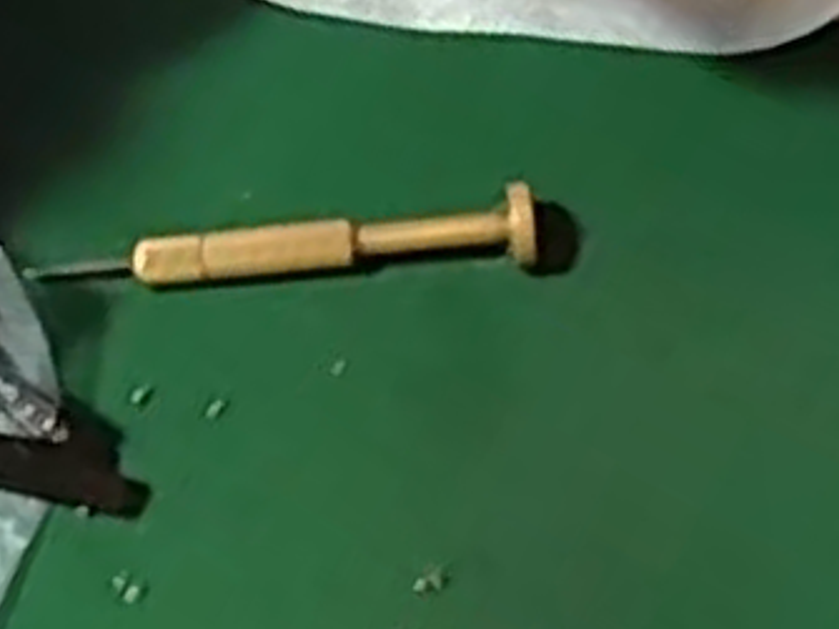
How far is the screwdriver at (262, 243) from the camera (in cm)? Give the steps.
Edges: (26, 271), (544, 246)
Physical size parallel to the image plane ≈ 9.6 cm
Size in the image = √((544 − 26)² + (271 − 246)²) = 519 px
Focal length ≈ 1810 px
Distance from the camera = focal length × physical size / size in the image = 1810 × 9.6 / 519 = 33.5 cm
